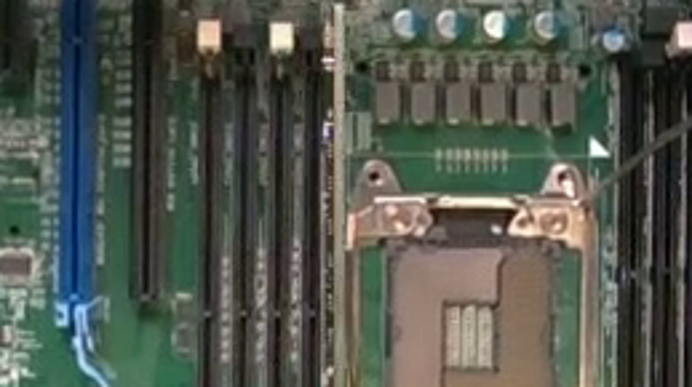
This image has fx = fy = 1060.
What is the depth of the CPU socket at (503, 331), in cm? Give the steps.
True span ≈ 7.4 cm
Edge pixels: (350, 335), (596, 330)
Span in the image = √((596 − 350)² + (335 − 330)²) = 246 px
Depth = focal length × true span / span in the image = 1060 × 7.4 / 246 = 31.9 cm
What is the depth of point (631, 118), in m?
0.310
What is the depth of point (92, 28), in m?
0.307
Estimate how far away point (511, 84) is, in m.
0.311
